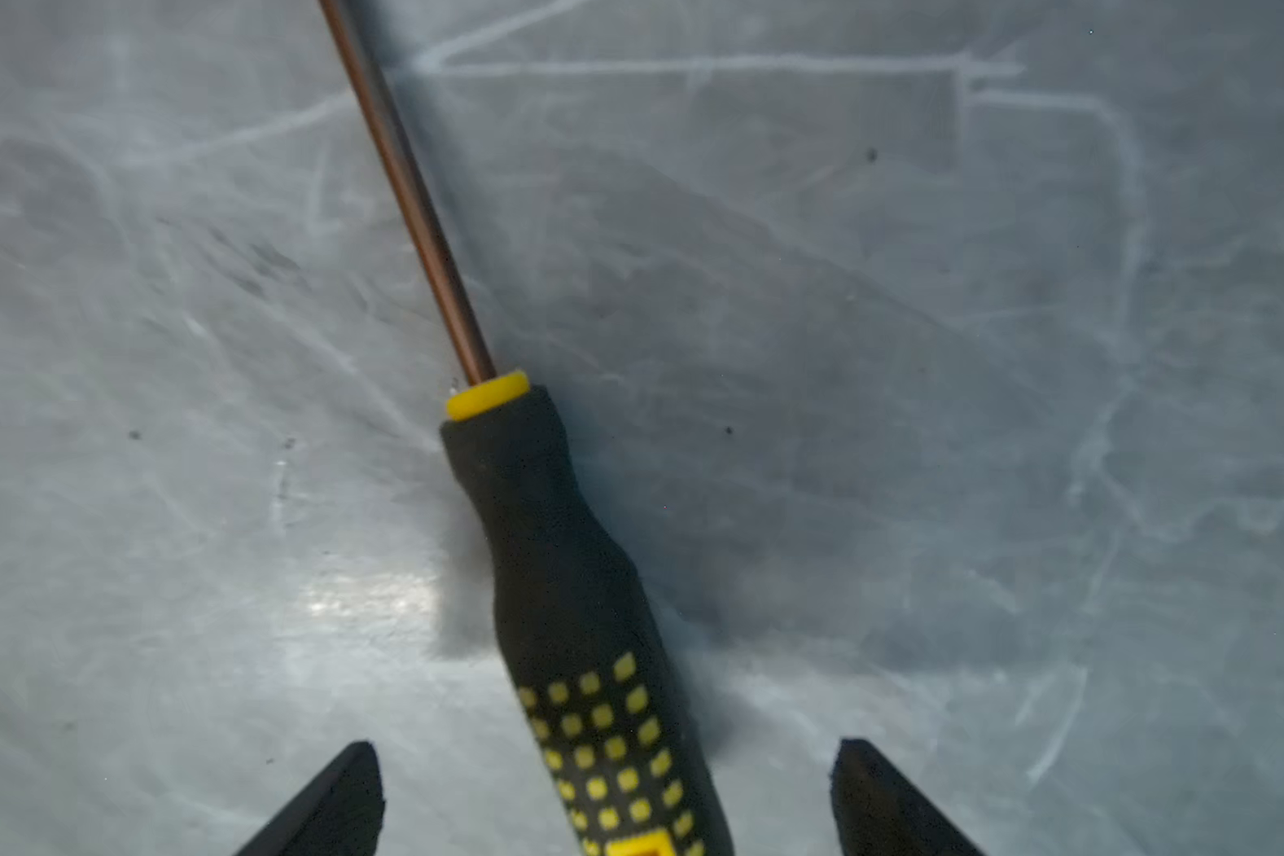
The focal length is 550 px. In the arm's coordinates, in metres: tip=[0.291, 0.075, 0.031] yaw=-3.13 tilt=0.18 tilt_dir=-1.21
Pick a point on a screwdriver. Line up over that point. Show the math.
Screwdriver: at (600, 693)
Going straight down, the gripper lands at: (600, 769)
Gap right in the picture: about 0.000 m
Gap up in the picture: about 0.018 m
Picture right, in the arm's axes = (cos(yaw), sin(yaw)) = (cos(-3.13), sin(-3.13)) = (-1.000, -0.012)
Picture up, in the arm's axes = (-sin(yaw), cos(yaw)) = (0.012, -1.000)
Move = gap right * picture right + gap up * picture up = 0.000 * (-1.000, -0.012) + 0.018 * (0.012, -1.000) = (0.000, -0.018) m
Goal = tip + move = (0.291, 0.075) + (0.000, -0.018) = (0.291, 0.057) m
Distance to move = sqrt(0.000^2 + (-0.018)^2) = 0.018 m
Lined up before the move (within 0.02 m)? 0.018 < 0.02, so yes
